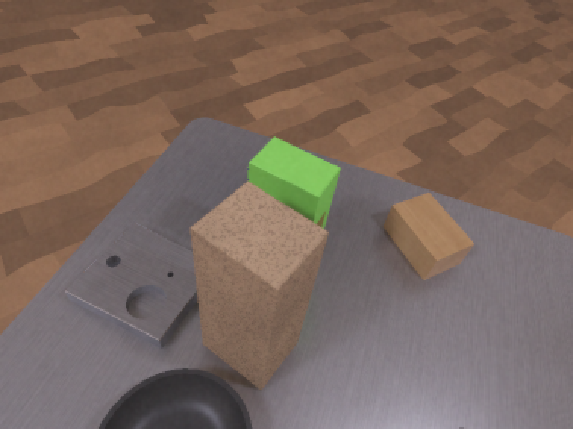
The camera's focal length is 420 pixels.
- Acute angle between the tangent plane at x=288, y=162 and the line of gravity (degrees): 90 degrees
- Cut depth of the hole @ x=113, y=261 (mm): 8 millimeters
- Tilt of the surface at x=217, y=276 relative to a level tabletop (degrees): 90 degrees
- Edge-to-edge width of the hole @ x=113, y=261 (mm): 9 millimeters
